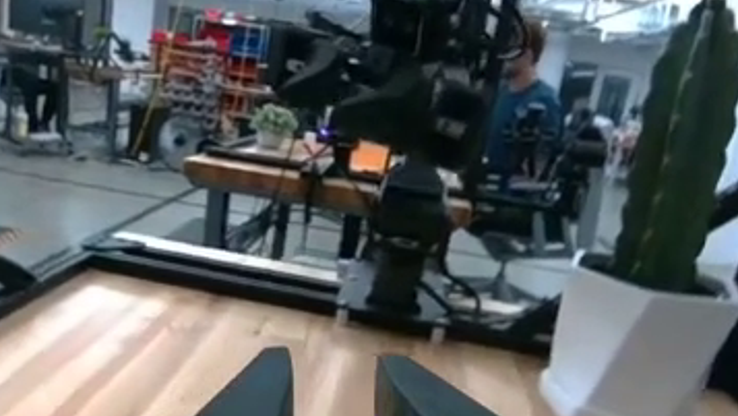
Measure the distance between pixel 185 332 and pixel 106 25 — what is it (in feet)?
15.416

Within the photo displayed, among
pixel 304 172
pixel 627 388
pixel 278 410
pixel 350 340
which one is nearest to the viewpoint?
pixel 278 410

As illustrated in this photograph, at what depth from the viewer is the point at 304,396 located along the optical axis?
56.1 centimetres

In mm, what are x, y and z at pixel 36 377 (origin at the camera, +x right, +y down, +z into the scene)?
(-268, 136, 501)

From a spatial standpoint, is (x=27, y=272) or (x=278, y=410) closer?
(x=278, y=410)

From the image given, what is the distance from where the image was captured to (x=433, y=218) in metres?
0.744

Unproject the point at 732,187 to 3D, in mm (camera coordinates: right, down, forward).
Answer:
(352, -18, 707)

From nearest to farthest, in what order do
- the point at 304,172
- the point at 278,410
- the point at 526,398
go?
the point at 278,410 → the point at 526,398 → the point at 304,172

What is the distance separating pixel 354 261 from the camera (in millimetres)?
868

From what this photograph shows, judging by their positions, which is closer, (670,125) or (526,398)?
(670,125)

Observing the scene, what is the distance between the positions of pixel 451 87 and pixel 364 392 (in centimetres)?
26.9

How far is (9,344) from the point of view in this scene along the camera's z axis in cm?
54.7

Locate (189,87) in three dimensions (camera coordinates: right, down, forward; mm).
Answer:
(-1201, -795, 4420)

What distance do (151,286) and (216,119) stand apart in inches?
147.89

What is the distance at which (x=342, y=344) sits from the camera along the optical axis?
685 mm

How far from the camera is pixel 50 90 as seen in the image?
15.774 feet

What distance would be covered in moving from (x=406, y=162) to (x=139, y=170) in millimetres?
4655

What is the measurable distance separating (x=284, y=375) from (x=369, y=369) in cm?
56.2

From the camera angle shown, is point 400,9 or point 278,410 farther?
point 400,9

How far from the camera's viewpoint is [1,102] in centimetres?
491.8

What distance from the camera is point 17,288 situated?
63.7cm

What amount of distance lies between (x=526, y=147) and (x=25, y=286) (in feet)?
6.152

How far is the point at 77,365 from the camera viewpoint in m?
0.533
